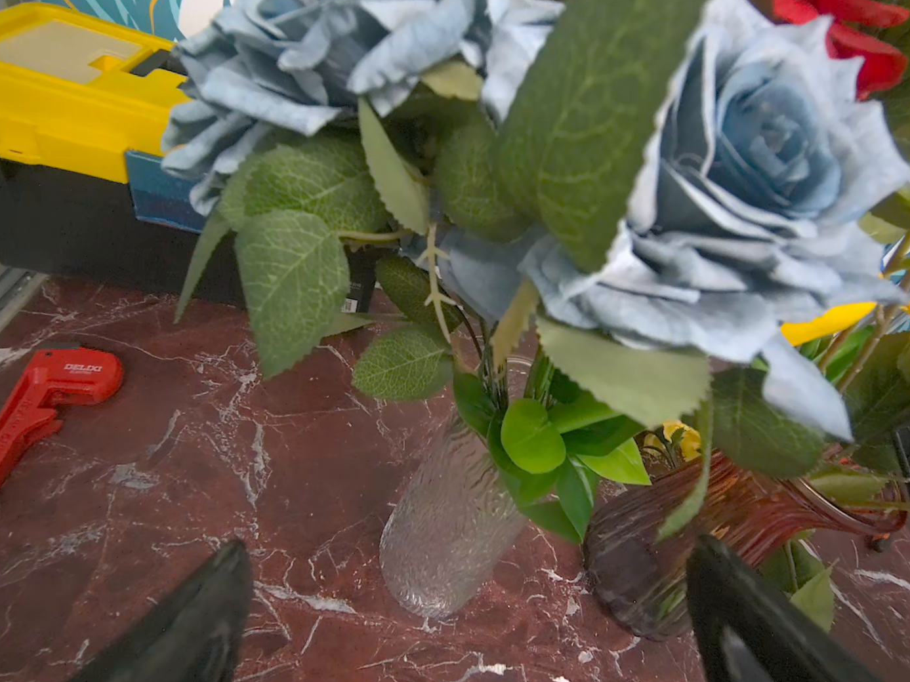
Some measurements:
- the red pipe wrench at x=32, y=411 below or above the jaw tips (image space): above
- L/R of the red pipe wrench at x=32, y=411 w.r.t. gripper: left
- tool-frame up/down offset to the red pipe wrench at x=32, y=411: down 4.7 inches
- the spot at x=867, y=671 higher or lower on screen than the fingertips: lower
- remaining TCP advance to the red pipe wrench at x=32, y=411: 7.4 inches
